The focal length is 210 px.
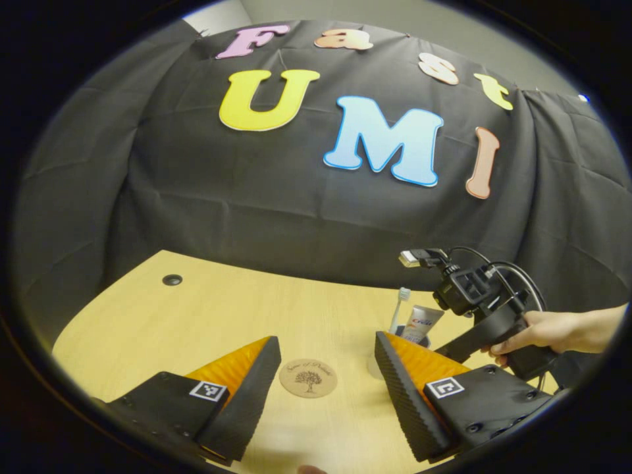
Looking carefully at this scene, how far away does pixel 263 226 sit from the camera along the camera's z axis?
73.7cm

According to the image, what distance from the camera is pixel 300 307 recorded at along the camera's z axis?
1.814 ft

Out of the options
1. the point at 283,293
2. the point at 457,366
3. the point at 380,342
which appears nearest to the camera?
the point at 457,366

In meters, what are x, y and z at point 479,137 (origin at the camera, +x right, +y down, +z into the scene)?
(0.702, -0.508, 0.611)

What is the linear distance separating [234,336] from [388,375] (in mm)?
399

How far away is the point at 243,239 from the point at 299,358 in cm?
52.2

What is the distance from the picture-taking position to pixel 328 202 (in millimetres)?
727

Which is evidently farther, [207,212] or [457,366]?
[207,212]

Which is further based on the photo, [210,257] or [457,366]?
[210,257]

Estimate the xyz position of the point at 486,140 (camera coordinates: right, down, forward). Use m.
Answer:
(0.747, -0.505, 0.606)

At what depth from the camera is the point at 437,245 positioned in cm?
77.6

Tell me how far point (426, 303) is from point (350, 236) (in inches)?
16.59

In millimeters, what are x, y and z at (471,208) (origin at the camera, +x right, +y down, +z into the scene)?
(674, -152, 727)

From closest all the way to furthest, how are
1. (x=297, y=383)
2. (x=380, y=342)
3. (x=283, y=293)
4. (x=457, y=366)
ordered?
(x=457, y=366) < (x=380, y=342) < (x=297, y=383) < (x=283, y=293)

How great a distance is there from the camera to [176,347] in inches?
11.80

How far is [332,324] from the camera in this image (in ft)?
1.65

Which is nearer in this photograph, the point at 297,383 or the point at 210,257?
the point at 297,383

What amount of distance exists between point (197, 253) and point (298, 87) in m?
0.83

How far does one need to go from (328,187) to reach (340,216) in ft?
0.41

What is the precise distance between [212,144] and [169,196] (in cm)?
28.7

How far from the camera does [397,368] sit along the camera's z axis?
0.08 meters

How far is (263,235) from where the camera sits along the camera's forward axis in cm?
74.5

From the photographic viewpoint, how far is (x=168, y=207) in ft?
2.26
